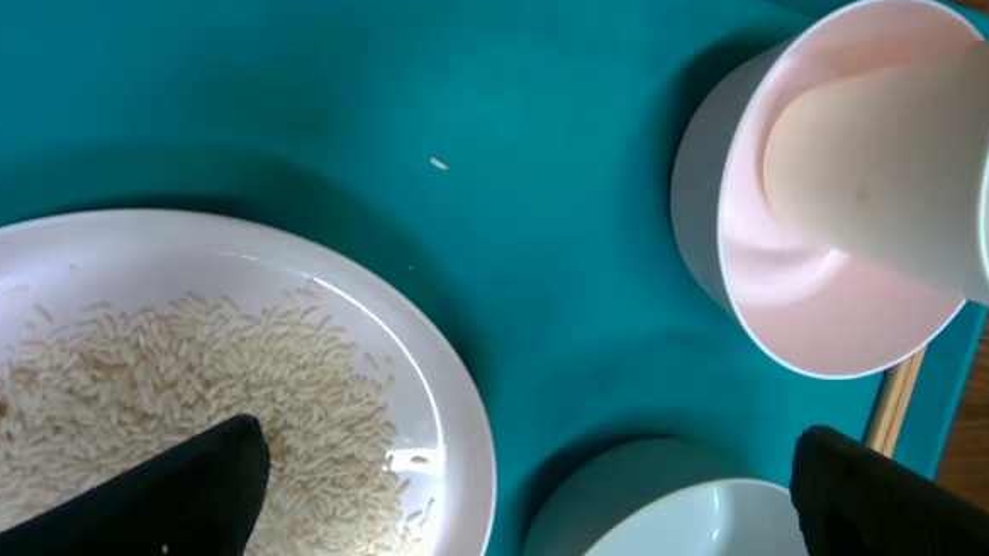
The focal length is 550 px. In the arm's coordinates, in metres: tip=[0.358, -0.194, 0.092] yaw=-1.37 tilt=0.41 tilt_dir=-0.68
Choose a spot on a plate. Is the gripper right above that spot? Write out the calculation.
Plate: pixel (136, 260)
Going straight down, the gripper lands at: (438, 296)
Offset right in the picture ≈ -0.084 m
Offset up in the picture ≈ 0.019 m
Picture right, in the arm's axes = (cos(yaw), sin(yaw)) = (cos(-1.37), sin(-1.37)) = (0.199, -0.980)
Picture up, in the arm's axes = (-sin(yaw), cos(yaw)) = (0.980, 0.199)
Move = offset right · picture right + offset up · picture up = -0.084 · (0.199, -0.980) + 0.019 · (0.980, 0.199) = (0.002, 0.086) m
Target = tip + move = (0.358, -0.194) + (0.002, 0.086) = (0.360, -0.108) m
Length of the move = √(0.002² + 0.086²) = 0.086 m
Lined up (within 0.02 m)? 0.086 ≥ 0.02, so no
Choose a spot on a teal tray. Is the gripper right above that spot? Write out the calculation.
Teal tray: pixel (246, 82)
Going straight down, the gripper lands at: (438, 296)
Offset right in the picture ≈ -0.054 m
Offset up in the picture ≈ 0.068 m
Picture right, in the arm's axes = (cos(yaw), sin(yaw)) = (cos(-1.37), sin(-1.37)) = (0.199, -0.980)
Picture up, in the arm's axes = (-sin(yaw), cos(yaw)) = (0.980, 0.199)
Move = offset right · picture right + offset up · picture up = -0.054 · (0.199, -0.980) + 0.068 · (0.980, 0.199) = (0.056, 0.066) m
Target = tip + move = (0.358, -0.194) + (0.056, 0.066) = (0.414, -0.128) m
Length of the move = √(0.056² + 0.066²) = 0.087 m
Lined up (within 0.02 m)? 0.087 ≥ 0.02, so no
